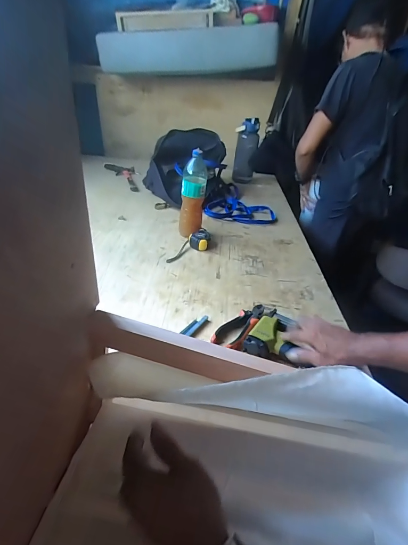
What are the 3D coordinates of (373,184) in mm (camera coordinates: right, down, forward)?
(608, -315, 1086)

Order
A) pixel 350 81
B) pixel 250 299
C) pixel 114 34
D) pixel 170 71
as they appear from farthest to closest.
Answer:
pixel 170 71 > pixel 114 34 > pixel 350 81 > pixel 250 299

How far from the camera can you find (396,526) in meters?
0.364

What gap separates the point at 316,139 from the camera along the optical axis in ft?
3.755

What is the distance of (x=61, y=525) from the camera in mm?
353

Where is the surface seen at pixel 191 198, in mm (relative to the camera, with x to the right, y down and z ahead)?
(-41, -243, 989)

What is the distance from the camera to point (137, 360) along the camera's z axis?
1.400 ft

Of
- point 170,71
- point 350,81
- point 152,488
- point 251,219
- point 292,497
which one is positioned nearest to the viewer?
point 152,488

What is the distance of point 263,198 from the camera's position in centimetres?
154.7

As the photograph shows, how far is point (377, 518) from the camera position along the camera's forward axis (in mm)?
372

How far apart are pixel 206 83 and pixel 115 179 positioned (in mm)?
789

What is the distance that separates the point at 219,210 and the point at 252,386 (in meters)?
0.999

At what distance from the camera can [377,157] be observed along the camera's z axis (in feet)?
3.383

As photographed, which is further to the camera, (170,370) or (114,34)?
(114,34)

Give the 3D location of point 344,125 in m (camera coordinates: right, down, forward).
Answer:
(0.478, -0.500, 1.024)

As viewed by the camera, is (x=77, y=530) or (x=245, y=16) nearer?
(x=77, y=530)

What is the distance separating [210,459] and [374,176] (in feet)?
3.489

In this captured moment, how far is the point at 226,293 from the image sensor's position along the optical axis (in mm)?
813

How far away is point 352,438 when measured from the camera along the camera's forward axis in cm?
44.3

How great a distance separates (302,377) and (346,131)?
98.0 cm

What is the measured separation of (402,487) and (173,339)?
0.355 meters

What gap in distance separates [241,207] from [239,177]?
41.0 centimetres

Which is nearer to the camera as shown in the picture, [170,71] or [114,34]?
[114,34]
